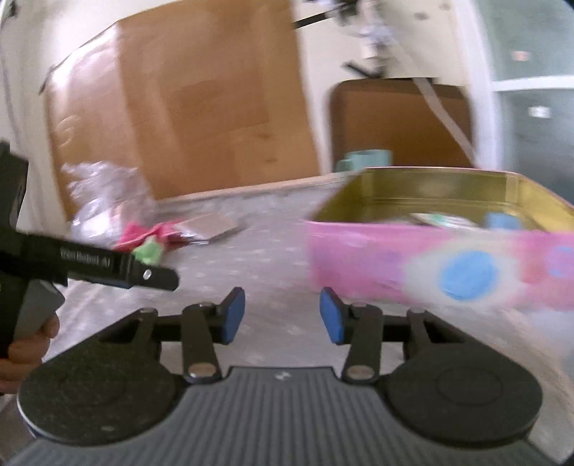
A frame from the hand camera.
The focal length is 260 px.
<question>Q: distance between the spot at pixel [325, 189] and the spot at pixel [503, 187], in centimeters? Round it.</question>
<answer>About 36 centimeters apart.</answer>
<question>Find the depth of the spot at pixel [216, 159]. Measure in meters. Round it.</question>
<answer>Somewhere near 0.54 meters.</answer>
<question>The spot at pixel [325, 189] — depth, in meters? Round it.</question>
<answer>About 0.54 meters.</answer>
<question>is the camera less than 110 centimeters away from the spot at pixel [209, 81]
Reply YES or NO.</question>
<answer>YES</answer>
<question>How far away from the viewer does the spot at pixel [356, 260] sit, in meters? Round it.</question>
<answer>Roughly 0.21 meters from the viewpoint.</answer>
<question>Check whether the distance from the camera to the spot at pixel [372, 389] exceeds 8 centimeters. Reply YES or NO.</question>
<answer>NO</answer>
